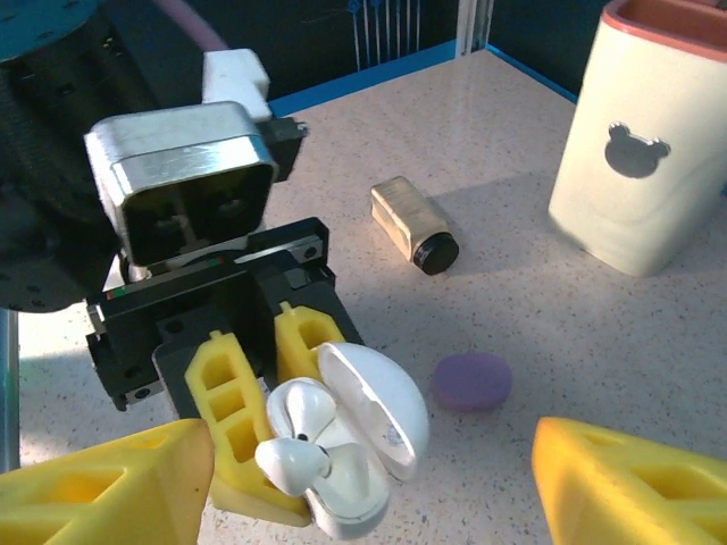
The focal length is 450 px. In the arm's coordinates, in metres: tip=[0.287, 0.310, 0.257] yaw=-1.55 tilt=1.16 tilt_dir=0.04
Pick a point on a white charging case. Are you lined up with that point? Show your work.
White charging case: pixel (381, 426)
Spot straight below the gripper: (377, 487)
Gap right in the picture ≈ 0.001 m
Gap up in the picture ≈ 0.014 m
Picture right, in the arm's axes = (cos(yaw), sin(yaw)) = (cos(-1.55), sin(-1.55)) = (0.021, -1.000)
Picture up, in the arm's axes = (-sin(yaw), cos(yaw)) = (1.000, 0.021)
Move = gap right × picture right + gap up × picture up = 0.001 × (0.021, -1.000) + 0.014 × (1.000, 0.021) = (0.014, -0.001) m
New position = tip + move = (0.287, 0.310) + (0.014, -0.001) = (0.301, 0.309) m
Length of the move = √(0.014² + (-0.001)²) = 0.014 m
Lined up (within 0.02 m)? 0.014 < 0.02, so yes
